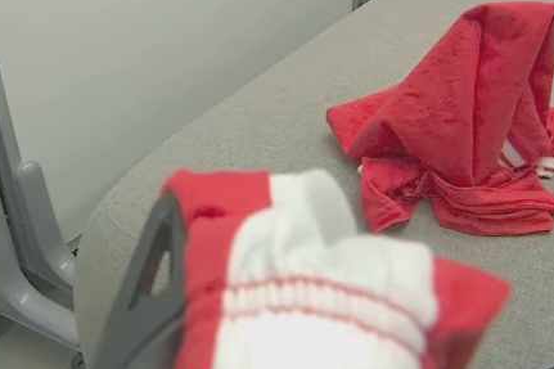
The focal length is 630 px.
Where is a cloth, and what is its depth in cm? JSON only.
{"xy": [455, 138], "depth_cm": 43.3}
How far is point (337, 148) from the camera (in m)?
0.55
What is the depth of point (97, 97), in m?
0.90
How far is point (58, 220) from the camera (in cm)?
90.0
